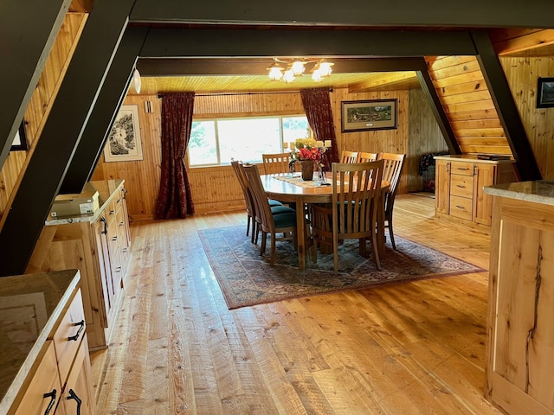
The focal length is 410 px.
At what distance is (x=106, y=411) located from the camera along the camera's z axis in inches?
78.5

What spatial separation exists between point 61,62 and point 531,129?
468cm

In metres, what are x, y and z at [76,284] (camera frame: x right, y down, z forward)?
(-0.70, 0.27, 1.43)

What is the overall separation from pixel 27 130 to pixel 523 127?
15.7 feet

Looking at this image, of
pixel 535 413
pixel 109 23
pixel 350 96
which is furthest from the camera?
pixel 350 96

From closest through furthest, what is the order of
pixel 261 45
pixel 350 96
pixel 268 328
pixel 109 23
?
pixel 109 23 → pixel 268 328 → pixel 261 45 → pixel 350 96

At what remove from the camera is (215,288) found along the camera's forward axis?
3.57 meters

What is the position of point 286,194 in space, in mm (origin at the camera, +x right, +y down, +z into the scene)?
(86, -118, 3846)

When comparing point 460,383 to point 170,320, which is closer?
point 460,383

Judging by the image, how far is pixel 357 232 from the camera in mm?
3768

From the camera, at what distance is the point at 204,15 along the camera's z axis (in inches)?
90.1

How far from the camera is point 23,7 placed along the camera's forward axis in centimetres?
132

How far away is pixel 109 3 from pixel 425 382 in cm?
252

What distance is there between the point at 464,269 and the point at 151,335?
9.10 ft

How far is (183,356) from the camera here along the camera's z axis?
8.14ft

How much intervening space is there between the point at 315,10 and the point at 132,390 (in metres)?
2.36

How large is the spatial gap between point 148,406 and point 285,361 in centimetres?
78

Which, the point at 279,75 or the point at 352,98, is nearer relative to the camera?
the point at 279,75

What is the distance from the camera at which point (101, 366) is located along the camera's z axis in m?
2.42

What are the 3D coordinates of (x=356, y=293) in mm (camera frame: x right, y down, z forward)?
(646, 703, 3324)

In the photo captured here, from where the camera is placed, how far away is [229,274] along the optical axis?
12.8ft

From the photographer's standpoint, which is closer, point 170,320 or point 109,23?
point 109,23

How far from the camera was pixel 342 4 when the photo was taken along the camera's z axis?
2408 millimetres
